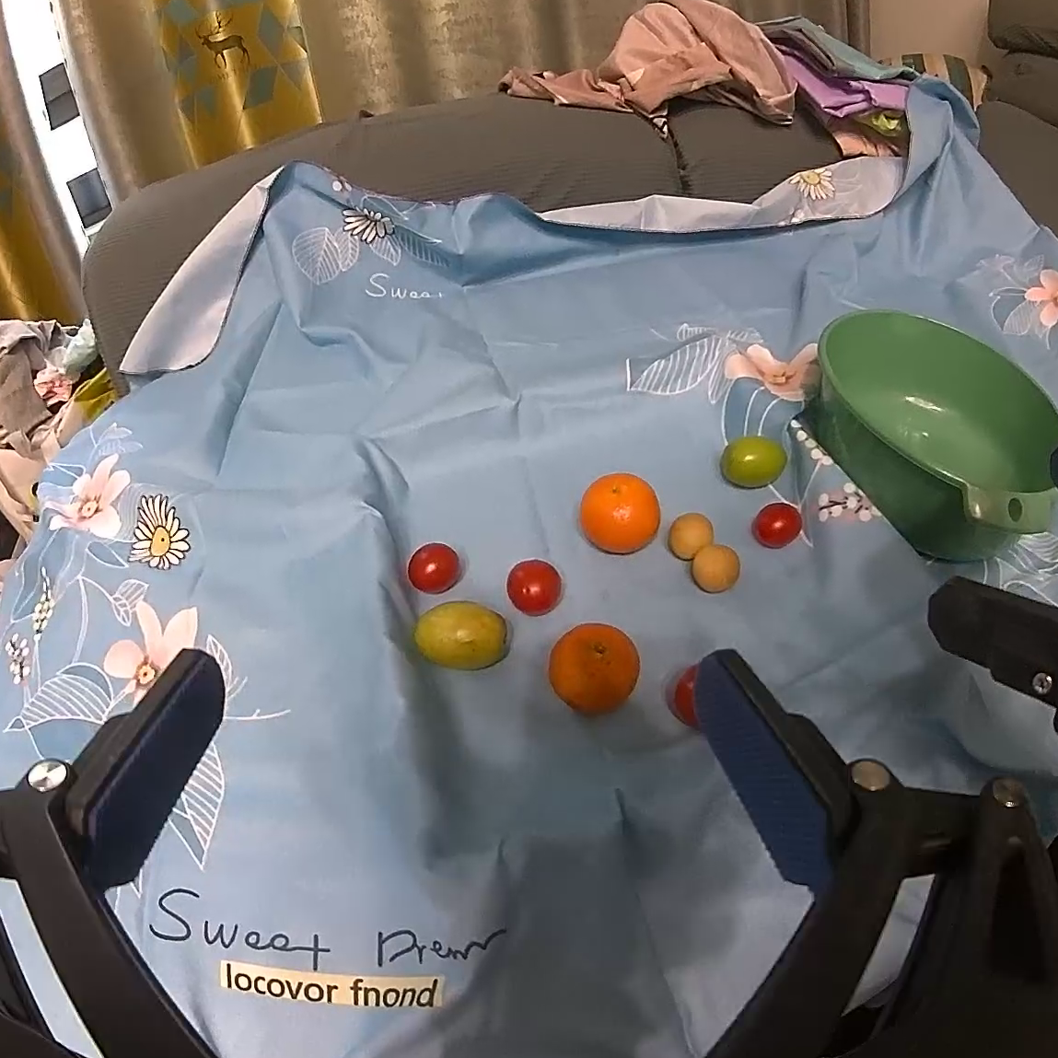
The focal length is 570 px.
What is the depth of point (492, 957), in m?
0.156
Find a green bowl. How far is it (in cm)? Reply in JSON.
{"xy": [942, 430], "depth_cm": 32.2}
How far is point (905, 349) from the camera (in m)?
0.331
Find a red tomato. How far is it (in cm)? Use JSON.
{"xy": [533, 584], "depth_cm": 28.7}
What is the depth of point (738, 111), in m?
0.562
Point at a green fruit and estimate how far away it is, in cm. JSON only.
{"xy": [461, 633], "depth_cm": 26.2}
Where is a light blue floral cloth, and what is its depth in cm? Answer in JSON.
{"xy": [384, 376], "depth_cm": 46.8}
